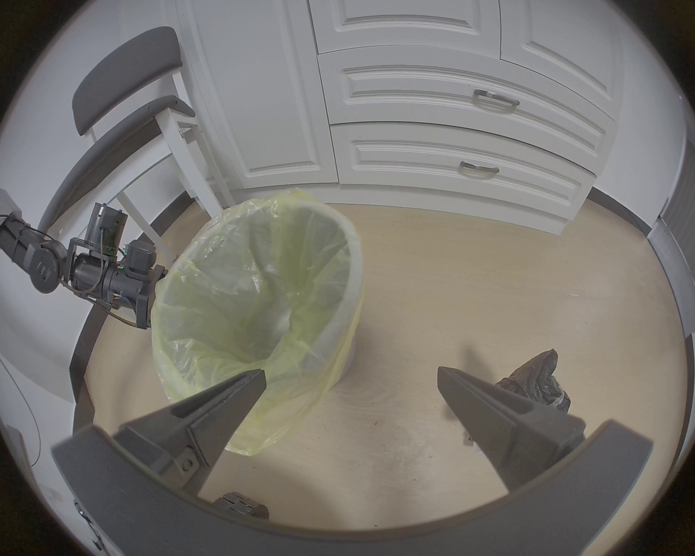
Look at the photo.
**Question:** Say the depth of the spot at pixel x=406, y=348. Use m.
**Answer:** 0.33 metres

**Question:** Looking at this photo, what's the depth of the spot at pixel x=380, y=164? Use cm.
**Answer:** 47 centimetres

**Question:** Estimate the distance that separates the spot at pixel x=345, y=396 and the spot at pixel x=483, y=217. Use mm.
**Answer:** 633 millimetres

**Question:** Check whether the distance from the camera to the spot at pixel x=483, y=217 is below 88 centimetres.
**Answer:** yep

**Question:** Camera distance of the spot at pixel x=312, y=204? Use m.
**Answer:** 0.19 metres

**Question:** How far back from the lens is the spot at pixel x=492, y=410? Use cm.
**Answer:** 5 centimetres

